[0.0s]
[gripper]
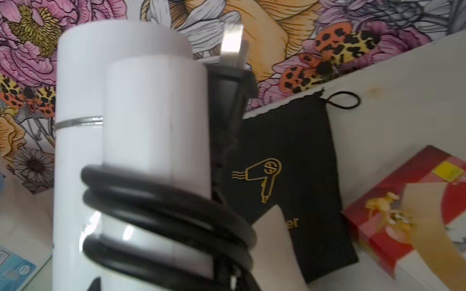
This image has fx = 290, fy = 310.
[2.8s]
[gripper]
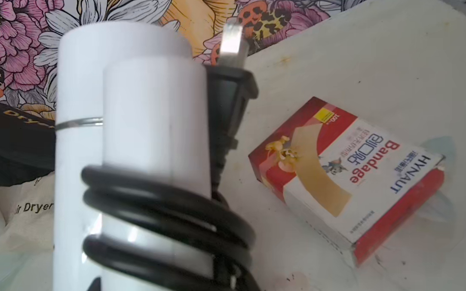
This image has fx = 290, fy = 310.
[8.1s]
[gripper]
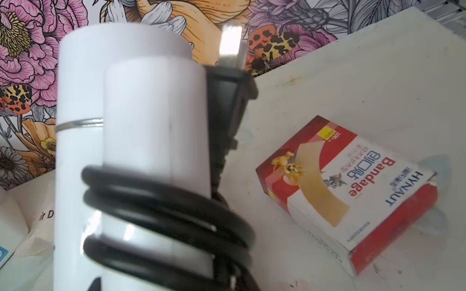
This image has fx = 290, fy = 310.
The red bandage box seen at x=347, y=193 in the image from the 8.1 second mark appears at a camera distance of 0.32 m.
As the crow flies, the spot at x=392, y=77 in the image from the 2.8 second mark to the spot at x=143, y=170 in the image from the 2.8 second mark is 0.41 m.
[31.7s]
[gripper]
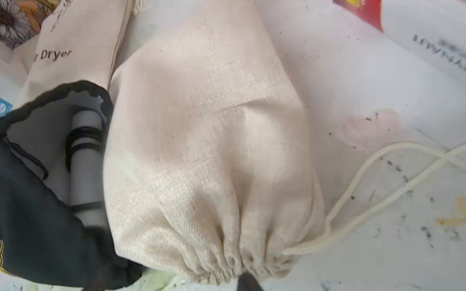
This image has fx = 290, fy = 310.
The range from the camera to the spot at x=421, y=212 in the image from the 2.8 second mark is 0.31 m.
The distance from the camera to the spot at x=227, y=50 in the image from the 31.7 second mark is 0.22 m.
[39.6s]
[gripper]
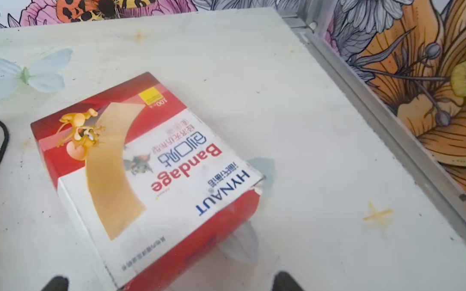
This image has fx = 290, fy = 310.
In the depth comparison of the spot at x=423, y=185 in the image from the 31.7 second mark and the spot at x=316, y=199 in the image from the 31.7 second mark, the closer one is the spot at x=316, y=199 in the image from the 31.7 second mark.
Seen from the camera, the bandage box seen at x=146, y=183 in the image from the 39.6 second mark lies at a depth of 0.17 m.
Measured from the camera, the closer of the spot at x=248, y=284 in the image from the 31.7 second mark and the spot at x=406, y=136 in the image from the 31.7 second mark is the spot at x=248, y=284 in the image from the 31.7 second mark.
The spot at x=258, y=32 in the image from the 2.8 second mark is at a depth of 0.54 m.
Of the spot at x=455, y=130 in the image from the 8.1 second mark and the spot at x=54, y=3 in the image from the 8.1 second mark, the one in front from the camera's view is the spot at x=455, y=130 in the image from the 8.1 second mark.
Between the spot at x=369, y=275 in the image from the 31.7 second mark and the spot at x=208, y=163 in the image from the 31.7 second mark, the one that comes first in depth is the spot at x=208, y=163 in the image from the 31.7 second mark.
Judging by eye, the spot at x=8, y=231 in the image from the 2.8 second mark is 0.38 m from the camera.
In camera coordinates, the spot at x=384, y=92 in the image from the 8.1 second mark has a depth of 0.44 m.
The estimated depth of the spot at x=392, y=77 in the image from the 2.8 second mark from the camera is 0.40 m.
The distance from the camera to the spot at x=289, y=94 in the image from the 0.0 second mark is 0.56 m.
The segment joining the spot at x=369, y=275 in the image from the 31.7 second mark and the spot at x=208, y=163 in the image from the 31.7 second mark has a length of 0.11 m.
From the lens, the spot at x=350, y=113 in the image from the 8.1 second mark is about 0.44 m away.
